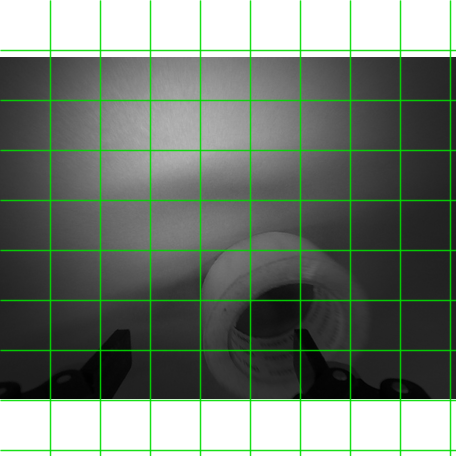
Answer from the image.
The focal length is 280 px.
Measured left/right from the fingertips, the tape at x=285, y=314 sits 0.054m right.
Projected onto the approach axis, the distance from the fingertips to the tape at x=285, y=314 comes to 0.055m.
